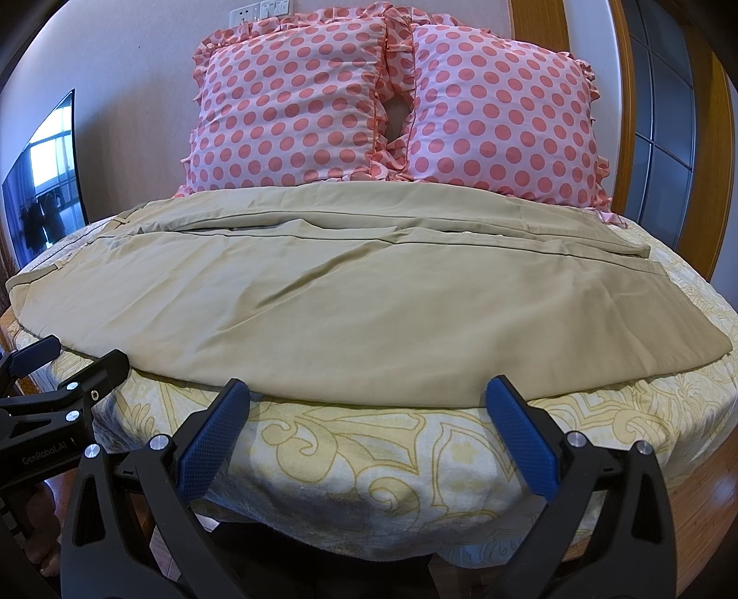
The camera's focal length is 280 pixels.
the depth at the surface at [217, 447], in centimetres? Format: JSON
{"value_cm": 7.6}
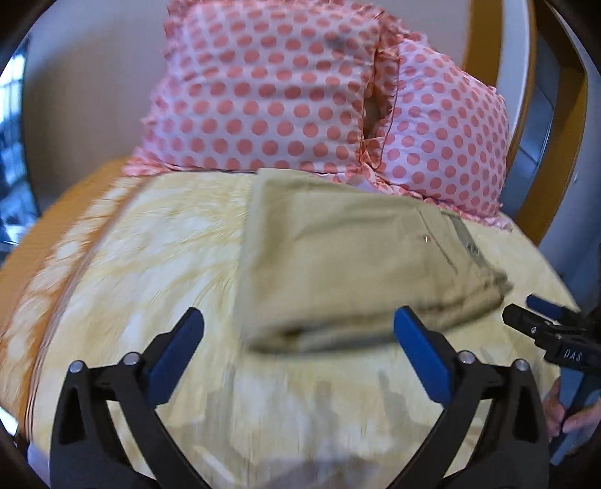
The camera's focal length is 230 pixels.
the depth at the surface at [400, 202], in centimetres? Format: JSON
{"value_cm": 33.7}
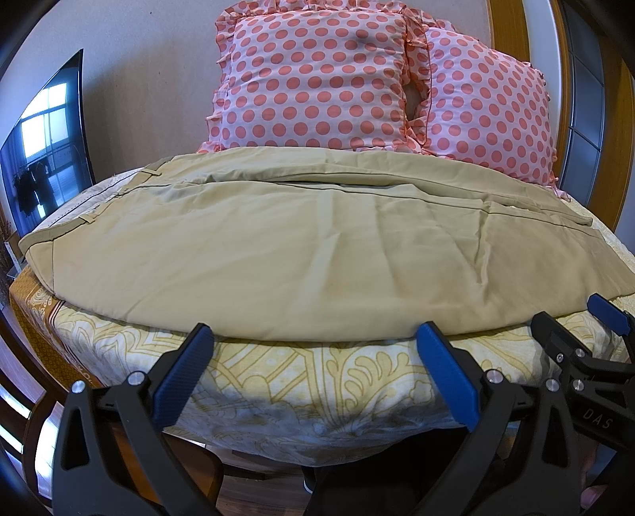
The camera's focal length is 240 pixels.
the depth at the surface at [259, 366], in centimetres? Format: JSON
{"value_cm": 10.6}
